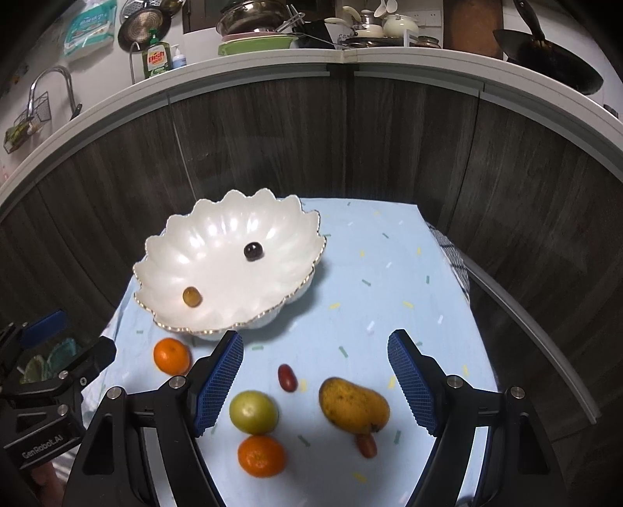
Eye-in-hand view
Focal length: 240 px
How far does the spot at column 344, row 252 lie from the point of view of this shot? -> It's 38 cm away.
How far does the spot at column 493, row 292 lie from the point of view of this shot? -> It's 38 cm away.
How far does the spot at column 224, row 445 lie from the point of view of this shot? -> It's 19 cm away.
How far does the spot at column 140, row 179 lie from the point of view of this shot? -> It's 42 cm away.
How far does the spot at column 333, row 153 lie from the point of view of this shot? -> It's 64 cm away.
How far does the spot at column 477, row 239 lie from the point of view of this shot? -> It's 39 cm away.
